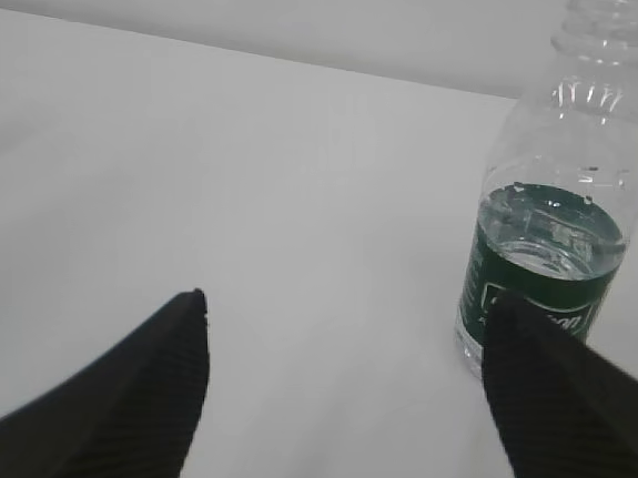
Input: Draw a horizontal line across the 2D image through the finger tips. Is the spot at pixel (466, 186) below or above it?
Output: Above
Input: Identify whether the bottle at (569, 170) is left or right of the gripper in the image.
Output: Right
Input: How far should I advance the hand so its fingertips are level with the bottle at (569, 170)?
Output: 3.0 in
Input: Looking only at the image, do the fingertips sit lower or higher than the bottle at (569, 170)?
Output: Lower
